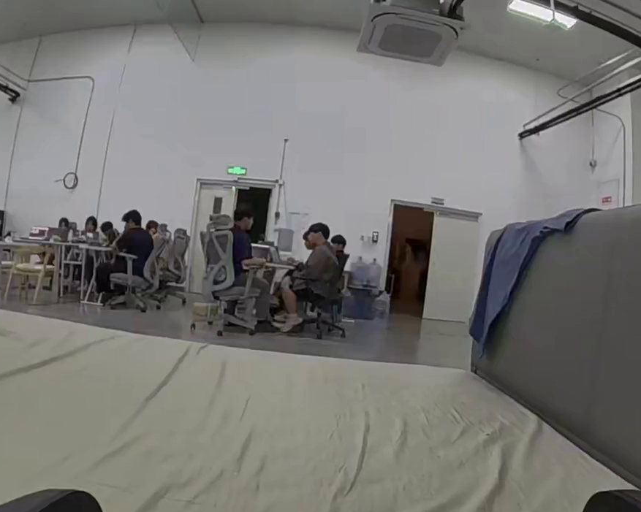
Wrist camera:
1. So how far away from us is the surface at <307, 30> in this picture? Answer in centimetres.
743.7
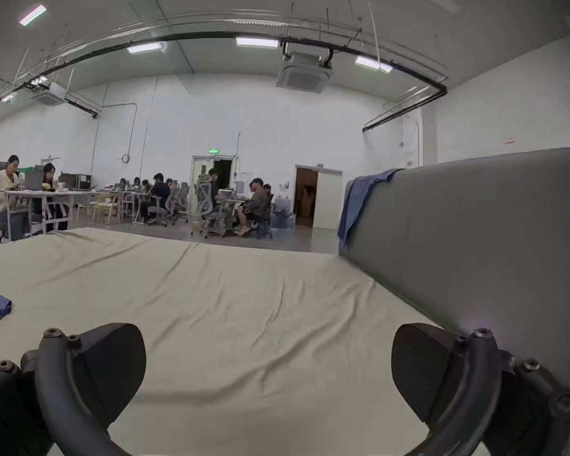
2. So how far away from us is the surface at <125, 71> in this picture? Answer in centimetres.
528.9
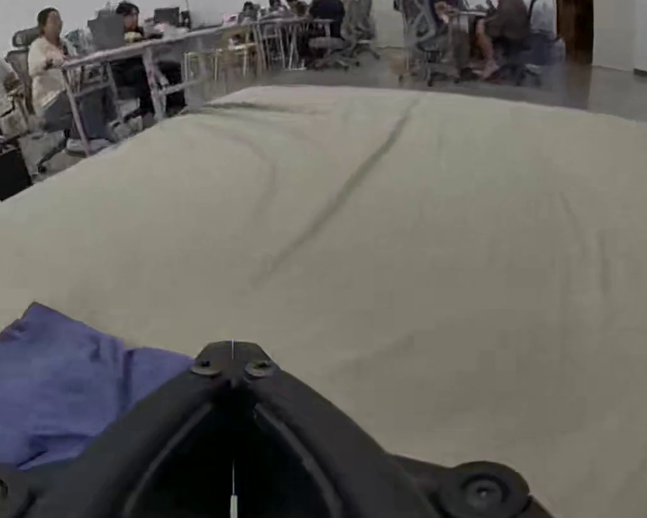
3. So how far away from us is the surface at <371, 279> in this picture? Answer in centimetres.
42.2
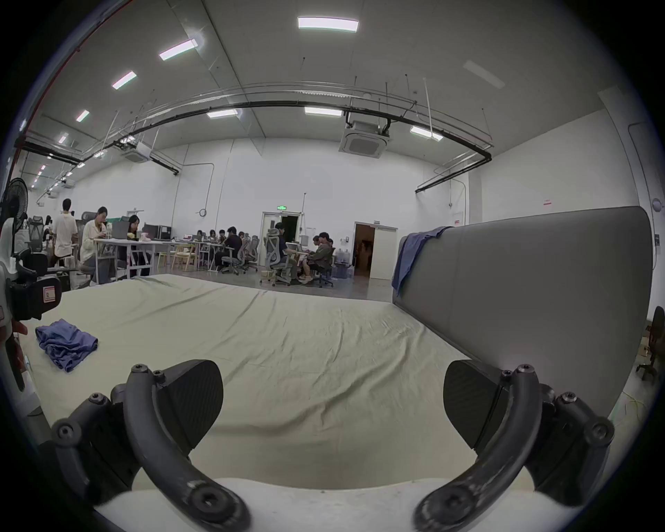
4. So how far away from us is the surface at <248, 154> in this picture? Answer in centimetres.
683.0
